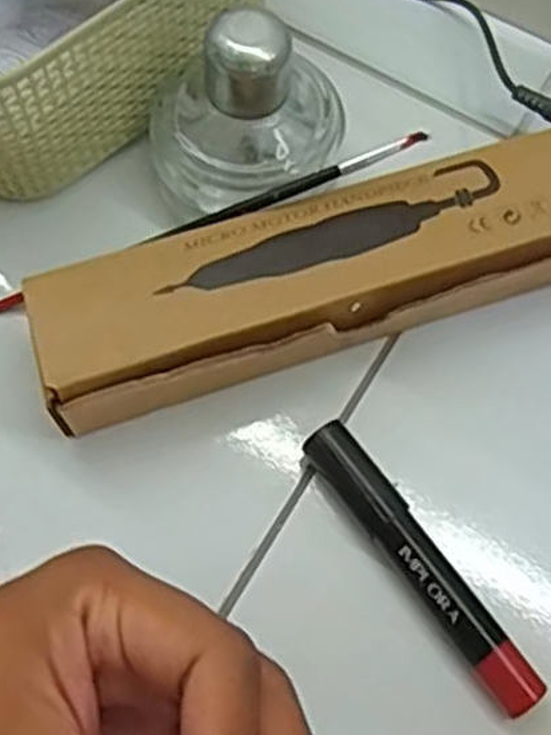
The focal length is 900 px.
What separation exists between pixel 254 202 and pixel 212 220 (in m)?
0.017

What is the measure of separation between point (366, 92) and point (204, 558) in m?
0.222

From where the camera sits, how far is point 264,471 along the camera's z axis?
32.9cm

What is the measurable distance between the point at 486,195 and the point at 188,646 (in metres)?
0.196

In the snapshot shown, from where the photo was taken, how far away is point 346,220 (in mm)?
321

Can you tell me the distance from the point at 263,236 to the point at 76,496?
11.3 cm

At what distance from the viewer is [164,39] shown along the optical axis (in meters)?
0.331

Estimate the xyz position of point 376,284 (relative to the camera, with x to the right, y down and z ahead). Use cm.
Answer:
(3.5, -2.9, 31.0)

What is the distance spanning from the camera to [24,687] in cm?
20.6

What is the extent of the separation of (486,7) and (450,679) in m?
0.289

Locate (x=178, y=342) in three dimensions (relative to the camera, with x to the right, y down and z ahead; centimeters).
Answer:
(-3.2, -0.9, 30.1)

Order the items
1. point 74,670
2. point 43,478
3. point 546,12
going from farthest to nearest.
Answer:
1. point 546,12
2. point 43,478
3. point 74,670

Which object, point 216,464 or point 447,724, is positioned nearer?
point 447,724

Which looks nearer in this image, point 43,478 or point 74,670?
point 74,670

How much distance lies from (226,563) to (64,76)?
177 millimetres

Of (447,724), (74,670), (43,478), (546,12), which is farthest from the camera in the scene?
(546,12)

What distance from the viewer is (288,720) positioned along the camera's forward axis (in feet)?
0.702

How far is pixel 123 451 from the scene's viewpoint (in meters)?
0.335

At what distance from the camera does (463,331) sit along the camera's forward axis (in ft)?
1.138

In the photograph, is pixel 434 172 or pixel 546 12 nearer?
pixel 434 172

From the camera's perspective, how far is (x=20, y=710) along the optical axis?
0.202 metres

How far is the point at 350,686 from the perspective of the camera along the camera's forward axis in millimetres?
303

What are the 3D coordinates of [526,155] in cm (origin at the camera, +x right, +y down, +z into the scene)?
(9.5, -8.0, 33.0)
